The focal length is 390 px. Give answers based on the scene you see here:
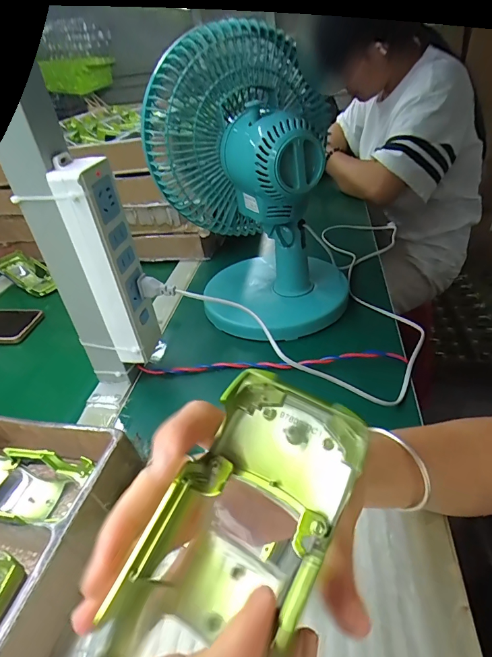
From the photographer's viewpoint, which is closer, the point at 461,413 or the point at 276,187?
the point at 276,187

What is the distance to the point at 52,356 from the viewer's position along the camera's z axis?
57.6 centimetres

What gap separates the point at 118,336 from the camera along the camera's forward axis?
0.39 m

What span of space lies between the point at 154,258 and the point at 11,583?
1.822ft

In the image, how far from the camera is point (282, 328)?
472mm

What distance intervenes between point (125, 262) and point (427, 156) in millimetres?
726

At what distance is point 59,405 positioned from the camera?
0.58 m

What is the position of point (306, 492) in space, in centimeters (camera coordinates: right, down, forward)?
(2.3, 6.1, 14.3)

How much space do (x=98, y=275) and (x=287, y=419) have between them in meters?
0.27

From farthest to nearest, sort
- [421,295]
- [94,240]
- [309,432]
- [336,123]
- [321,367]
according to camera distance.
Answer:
[336,123]
[421,295]
[321,367]
[94,240]
[309,432]

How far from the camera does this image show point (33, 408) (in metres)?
0.57

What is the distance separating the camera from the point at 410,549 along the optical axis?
0.888 feet

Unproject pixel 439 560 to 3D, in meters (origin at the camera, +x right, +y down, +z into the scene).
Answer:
(0.132, 0.158, 0.264)

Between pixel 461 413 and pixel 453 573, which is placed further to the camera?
pixel 461 413

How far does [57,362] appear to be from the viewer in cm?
58.1

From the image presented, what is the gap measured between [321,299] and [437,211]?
65.7 cm

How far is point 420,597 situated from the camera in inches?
9.68

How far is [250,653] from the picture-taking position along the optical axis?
99 millimetres

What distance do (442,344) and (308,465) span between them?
5.080ft

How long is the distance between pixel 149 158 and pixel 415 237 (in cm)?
79.0

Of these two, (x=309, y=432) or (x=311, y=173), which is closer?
(x=309, y=432)

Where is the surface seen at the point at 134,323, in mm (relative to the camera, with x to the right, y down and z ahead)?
(-110, -5, 383)

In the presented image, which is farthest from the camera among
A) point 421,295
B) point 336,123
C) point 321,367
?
point 336,123
